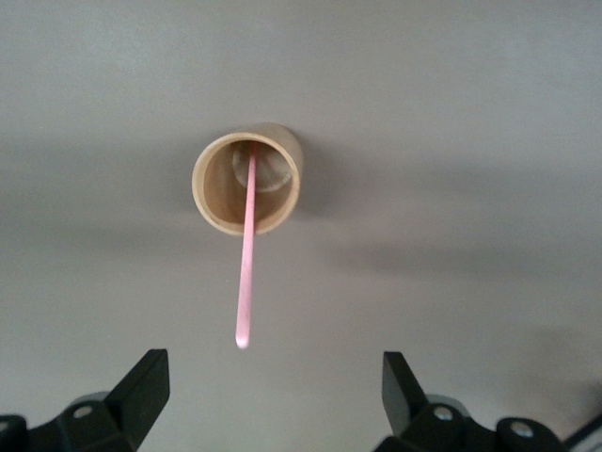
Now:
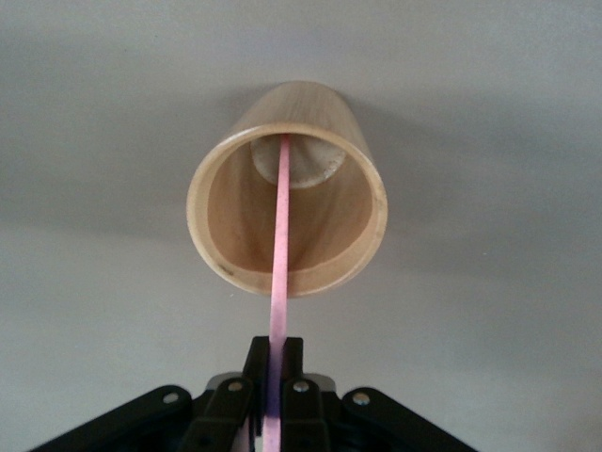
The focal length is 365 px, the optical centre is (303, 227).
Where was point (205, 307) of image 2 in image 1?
[208, 292]
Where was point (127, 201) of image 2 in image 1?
[152, 212]
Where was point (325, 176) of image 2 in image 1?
[284, 182]
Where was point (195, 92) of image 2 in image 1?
[197, 135]
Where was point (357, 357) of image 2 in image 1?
[328, 328]
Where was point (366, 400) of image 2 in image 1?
on the gripper
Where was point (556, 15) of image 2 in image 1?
[412, 73]
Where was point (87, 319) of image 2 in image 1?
[119, 310]
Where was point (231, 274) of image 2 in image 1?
[218, 223]
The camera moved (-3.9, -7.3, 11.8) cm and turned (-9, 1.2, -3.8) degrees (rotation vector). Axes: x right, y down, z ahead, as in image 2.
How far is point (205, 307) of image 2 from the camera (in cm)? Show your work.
In image 1: (208, 292)
Lens distortion: small
With the camera's turn undone = (208, 292) rotated by (9, -1.2, 3.8) degrees = (199, 228)
Shift in y = 228 − 307 = -79 px
Pixels from centre = 228 − 227 = 1 px
Depth = (focal length × move down − pixels from centre × move ahead) / shift = (365 × (-7.3) − 1 × 11.8) / (-79) = (-2664.5 − 11.8) / (-79) = -2676.3 / (-79) = 33.9 cm
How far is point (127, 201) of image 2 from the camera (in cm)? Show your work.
In image 1: (152, 212)
Lens distortion: small
With the camera's turn undone = (152, 212) rotated by (9, -1.2, 3.8) degrees = (143, 143)
Shift in y = 143 − 201 = -58 px
Pixels from centre = 143 − 227 = -84 px
Depth = (focal length × move down − pixels from centre × move ahead) / shift = (365 × (-7.3) − (-84) × 11.8) / (-58) = (-2664.5 − (-991.2)) / (-58) = -1673.3 / (-58) = 28.8 cm
